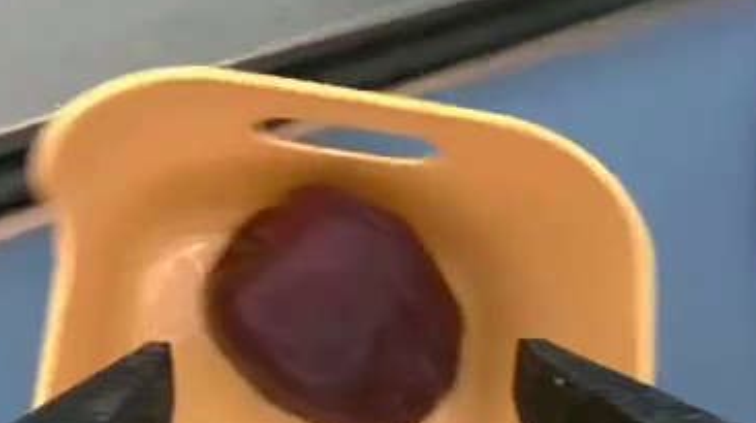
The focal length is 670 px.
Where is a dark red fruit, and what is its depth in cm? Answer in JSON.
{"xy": [337, 333], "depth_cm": 17.4}
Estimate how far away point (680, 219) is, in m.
0.252
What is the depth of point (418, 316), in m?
0.180
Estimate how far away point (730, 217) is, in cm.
25.5
